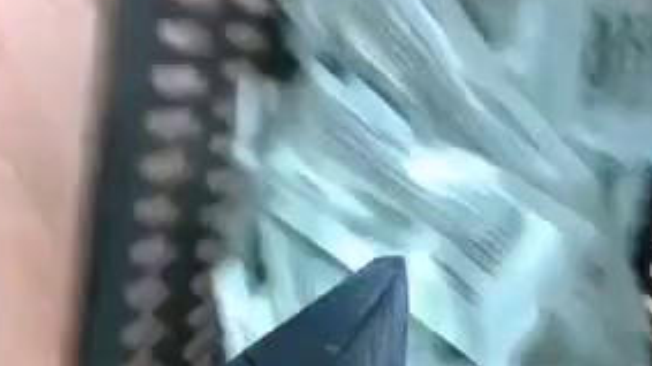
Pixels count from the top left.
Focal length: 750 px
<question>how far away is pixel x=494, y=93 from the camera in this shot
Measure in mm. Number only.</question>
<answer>120</answer>
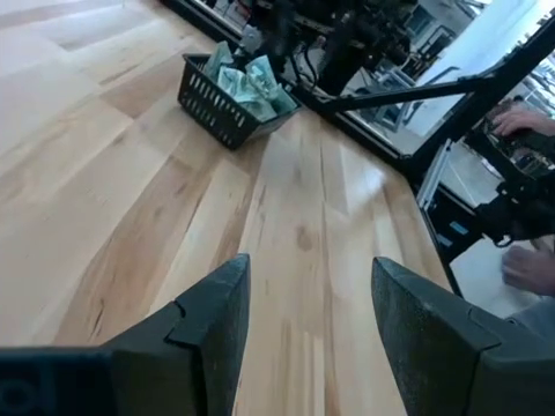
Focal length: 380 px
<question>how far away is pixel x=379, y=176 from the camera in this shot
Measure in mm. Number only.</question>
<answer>670</answer>
